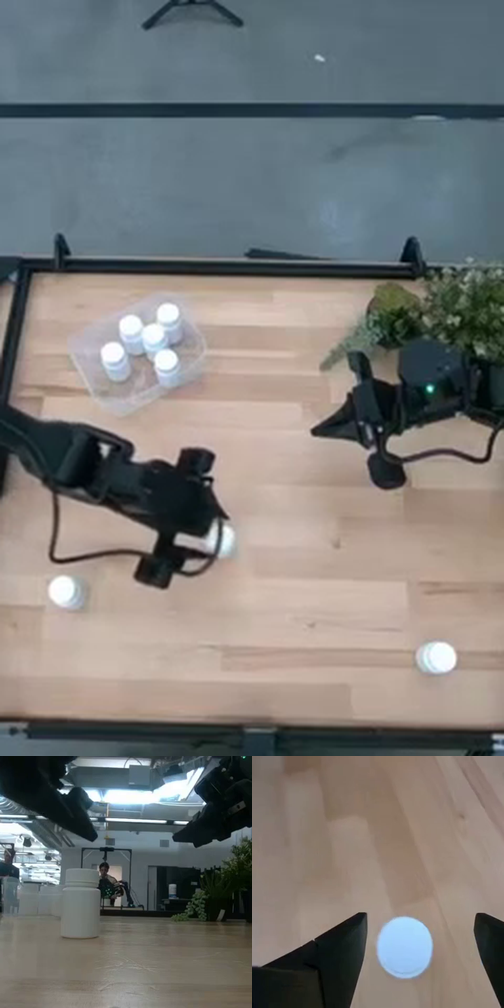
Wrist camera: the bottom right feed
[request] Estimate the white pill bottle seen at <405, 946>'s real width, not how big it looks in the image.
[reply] Probably around 36 millimetres.
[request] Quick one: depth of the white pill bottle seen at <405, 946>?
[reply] Estimated at 147 millimetres.
